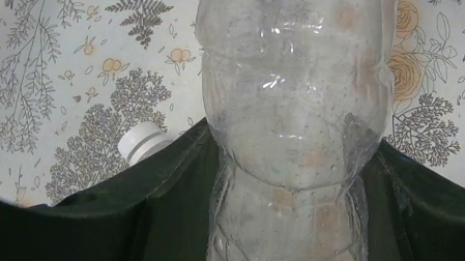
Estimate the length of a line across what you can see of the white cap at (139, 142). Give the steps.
Real span ≈ 2.8 cm
Opposite edges: (122, 154), (160, 129)
Span in the image = √((160 − 122)² + (154 − 129)²) = 45 px
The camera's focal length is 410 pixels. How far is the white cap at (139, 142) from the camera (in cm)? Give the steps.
Distance from the camera = focal length × real span / span in the image = 410 × 2.8 / 45 = 25.5 cm
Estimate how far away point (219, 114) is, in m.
0.121
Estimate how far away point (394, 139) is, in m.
0.277
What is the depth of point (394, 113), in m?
0.280
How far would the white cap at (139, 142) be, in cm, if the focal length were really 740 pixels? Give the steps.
Distance from the camera = focal length × real span / span in the image = 740 × 2.8 / 45 = 46.0 cm
